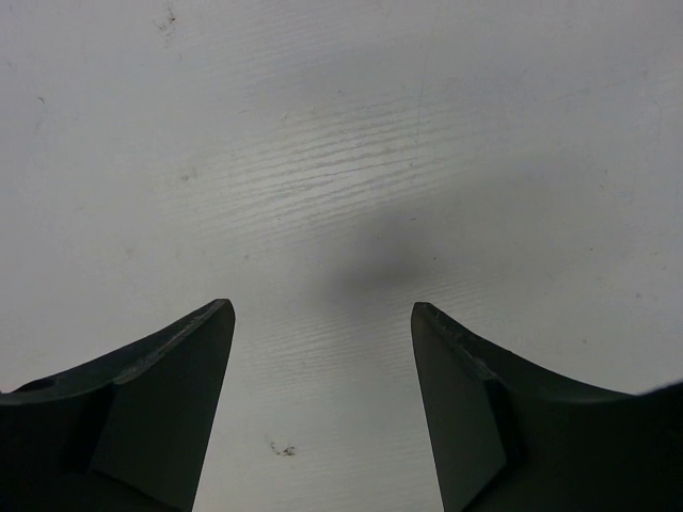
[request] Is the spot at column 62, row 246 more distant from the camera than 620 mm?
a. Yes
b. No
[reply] b.
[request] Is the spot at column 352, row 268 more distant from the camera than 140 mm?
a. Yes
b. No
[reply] a.
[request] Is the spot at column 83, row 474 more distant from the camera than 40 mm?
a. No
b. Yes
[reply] b.
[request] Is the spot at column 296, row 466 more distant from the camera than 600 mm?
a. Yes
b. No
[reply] b.
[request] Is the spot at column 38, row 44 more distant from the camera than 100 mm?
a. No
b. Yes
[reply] b.
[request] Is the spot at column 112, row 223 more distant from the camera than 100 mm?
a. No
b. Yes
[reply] b.
